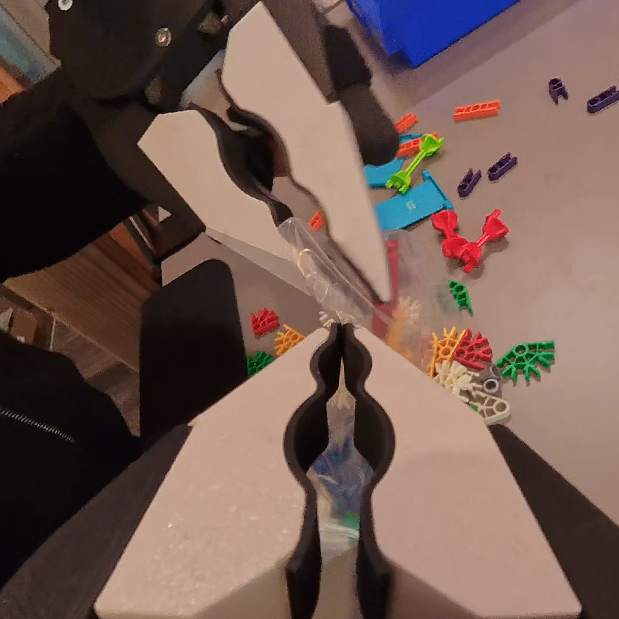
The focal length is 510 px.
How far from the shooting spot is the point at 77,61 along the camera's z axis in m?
0.202

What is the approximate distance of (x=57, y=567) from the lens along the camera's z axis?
0.067 meters

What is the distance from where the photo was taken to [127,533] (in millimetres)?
72

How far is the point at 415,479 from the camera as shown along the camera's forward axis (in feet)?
0.260

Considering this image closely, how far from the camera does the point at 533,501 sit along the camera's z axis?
0.074 m

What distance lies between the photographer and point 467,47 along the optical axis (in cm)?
52.0

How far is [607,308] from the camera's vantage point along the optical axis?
29.6cm

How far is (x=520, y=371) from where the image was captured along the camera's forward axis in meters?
0.300

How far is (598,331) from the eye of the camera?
29.1 centimetres
